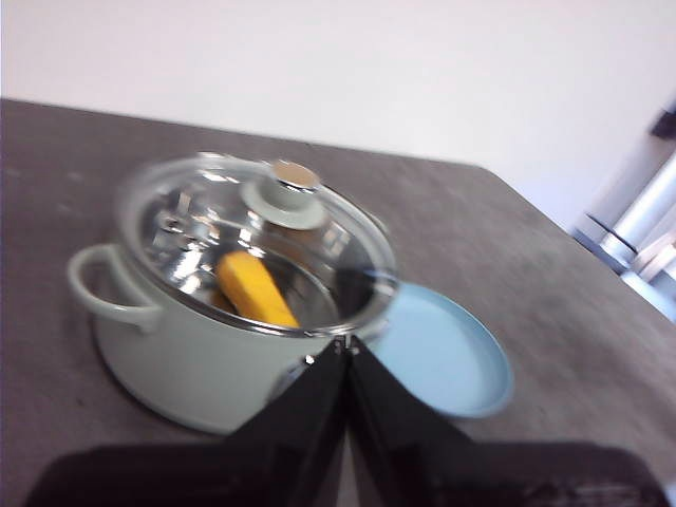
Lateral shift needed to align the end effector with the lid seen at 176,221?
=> 145 mm left
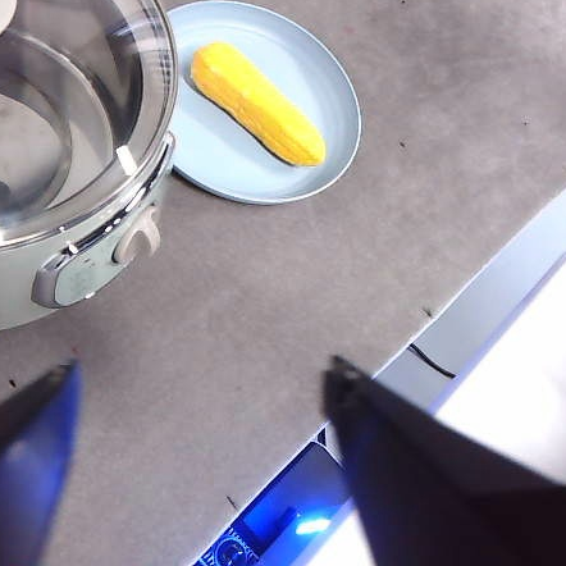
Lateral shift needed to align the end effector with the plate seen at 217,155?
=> 11 mm right
